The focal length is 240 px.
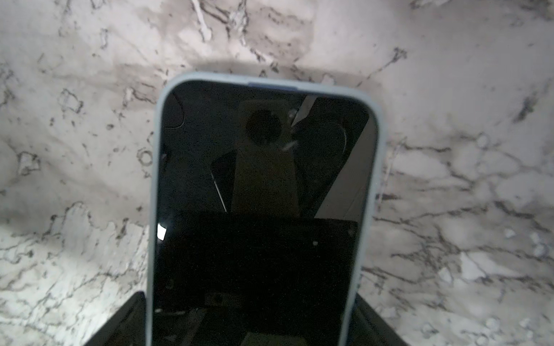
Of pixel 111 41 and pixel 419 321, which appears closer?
pixel 111 41

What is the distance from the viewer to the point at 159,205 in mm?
79

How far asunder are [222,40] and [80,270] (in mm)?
102

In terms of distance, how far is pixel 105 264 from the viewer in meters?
0.09

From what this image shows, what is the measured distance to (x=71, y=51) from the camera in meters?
0.08

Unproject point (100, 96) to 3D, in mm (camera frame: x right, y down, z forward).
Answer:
(-64, -26, 80)

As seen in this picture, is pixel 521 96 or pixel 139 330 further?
pixel 521 96

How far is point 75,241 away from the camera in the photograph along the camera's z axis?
0.09 meters

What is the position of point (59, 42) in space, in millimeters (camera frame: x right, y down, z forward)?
(-77, -43, 76)

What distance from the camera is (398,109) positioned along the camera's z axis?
9.2cm

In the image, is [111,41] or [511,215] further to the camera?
[511,215]

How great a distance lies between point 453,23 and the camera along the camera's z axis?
0.09m

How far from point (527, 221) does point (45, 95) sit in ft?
0.61

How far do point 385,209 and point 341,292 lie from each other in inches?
1.32

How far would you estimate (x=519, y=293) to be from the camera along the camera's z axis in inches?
4.28

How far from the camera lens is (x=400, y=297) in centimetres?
10.5

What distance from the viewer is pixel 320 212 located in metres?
0.08

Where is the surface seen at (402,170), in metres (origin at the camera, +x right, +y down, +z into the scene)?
(0.045, -0.001, 0.096)

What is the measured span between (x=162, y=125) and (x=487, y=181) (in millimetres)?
119

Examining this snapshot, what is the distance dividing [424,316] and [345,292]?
0.142 feet
